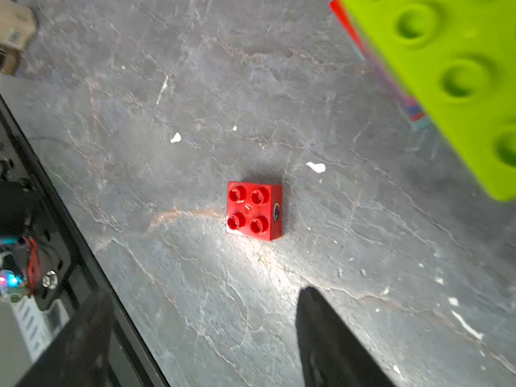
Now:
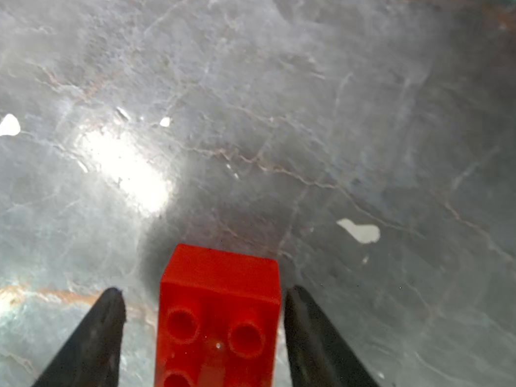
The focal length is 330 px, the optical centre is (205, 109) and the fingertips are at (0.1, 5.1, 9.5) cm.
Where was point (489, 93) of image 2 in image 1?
[361, 98]
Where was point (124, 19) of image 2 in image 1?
[219, 90]
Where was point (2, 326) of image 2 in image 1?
[168, 230]
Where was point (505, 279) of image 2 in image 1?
[385, 184]
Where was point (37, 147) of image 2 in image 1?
[187, 145]
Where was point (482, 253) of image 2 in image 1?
[372, 172]
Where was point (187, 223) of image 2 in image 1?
[244, 171]
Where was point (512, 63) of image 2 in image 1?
[369, 85]
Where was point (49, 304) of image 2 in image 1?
[188, 216]
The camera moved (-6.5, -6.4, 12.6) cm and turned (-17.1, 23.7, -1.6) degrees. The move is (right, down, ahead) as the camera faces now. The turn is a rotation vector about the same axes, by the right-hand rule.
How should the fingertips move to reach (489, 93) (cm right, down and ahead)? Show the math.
Match in image 1: (361, 98)
Lens distortion: small
Corrected for the turn = (361, 98) rotated by (17.1, -23.7, 1.6) degrees = (219, 3)
Parallax in x = 219 - 489 = -270 px
Pixels from centre = 219 - 205 = 14 px
Depth = (focal length × move right - pixels from centre × move ahead) / parallax = (330 × (-6.5) - 14 × 12.6) / (-270) = (-2145 - 176.4) / (-270) = -2321.4 / (-270) = 8.6 cm
Right of the camera = (x - centre x) × depth / focal length = (489 - 205) × 8.6 / 330 = 7.4 cm
Down from the camera = (y - centre y) × depth / focal length = (93 - 109) × 8.6 / 330 = -0.4 cm
From the fingertips = (right, down, depth) - fingertips = (7.4, -0.4, 8.6) - (0.1, 5.1, 9.5) = (7.3, -5.5, -0.9) cm
If I closed now, would that point be between the fingertips? no
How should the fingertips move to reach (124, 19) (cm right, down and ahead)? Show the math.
Match in image 1: (219, 90)
Lens distortion: small
Corrected for the turn = (219, 90) rotated by (17.1, -23.7, 1.6) degrees = (74, -22)
Parallax in x = 74 - 124 = -50 px
Pixels from centre = 74 - 205 = -131 px
Depth = (focal length × move right - pixels from centre × move ahead) / parallax = (330 × (-6.5) - (-131) × 12.6) / (-50) = (-2145 - (-1650.6)) / (-50) = -494.4 / (-50) = 9.9 cm
Right of the camera ≈ -2.4 cm
Down from the camera ≈ -2.5 cm
From the fingertips = (right, down, depth) - fingertips = (-2.4, -2.5, 9.9) - (0.1, 5.1, 9.5) = (-2.5, -7.6, 0.4) cm
If I closed now, would that point be between the fingertips? no
